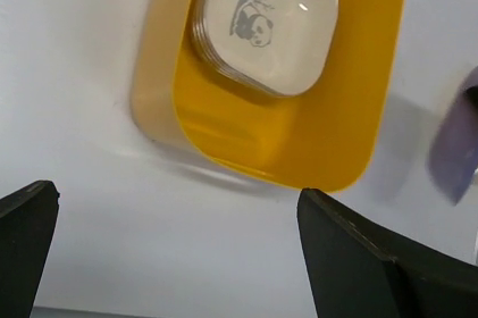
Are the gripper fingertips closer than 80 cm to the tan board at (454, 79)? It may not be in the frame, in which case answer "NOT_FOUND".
NOT_FOUND

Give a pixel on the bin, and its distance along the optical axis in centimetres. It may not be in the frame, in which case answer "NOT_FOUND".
(363, 95), 41.7 cm

